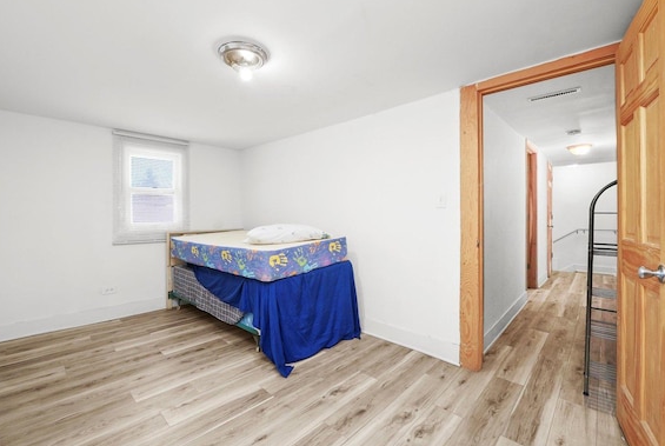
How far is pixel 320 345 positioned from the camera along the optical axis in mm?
2707

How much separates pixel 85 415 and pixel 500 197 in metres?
3.95

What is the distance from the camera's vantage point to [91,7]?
1377 mm

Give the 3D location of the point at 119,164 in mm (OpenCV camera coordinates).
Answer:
(-2542, -702, 3435)

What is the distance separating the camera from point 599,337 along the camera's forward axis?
10.1 ft

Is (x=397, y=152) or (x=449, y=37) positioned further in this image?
(x=397, y=152)

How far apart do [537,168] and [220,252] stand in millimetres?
4862

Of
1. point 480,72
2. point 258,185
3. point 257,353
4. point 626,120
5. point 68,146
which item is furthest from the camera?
point 258,185

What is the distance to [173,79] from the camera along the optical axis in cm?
217

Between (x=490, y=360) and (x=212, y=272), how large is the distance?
2.68 metres

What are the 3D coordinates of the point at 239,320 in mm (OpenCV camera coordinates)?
(-856, 891, 2710)

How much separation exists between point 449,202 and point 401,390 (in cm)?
147

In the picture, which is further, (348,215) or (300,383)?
(348,215)

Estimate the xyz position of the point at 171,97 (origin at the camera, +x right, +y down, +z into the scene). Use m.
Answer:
(-1.39, -1.09, 2.50)

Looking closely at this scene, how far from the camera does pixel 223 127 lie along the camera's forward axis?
11.3ft

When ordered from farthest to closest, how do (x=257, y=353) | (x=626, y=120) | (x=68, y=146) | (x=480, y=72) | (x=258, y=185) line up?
1. (x=258, y=185)
2. (x=68, y=146)
3. (x=257, y=353)
4. (x=480, y=72)
5. (x=626, y=120)

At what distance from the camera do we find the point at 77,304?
317 cm

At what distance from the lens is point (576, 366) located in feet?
8.14

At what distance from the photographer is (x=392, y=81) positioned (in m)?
2.30

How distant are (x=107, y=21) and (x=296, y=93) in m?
1.33

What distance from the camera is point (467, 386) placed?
7.16 feet

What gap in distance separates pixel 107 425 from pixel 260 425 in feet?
2.93

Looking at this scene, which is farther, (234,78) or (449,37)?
(234,78)
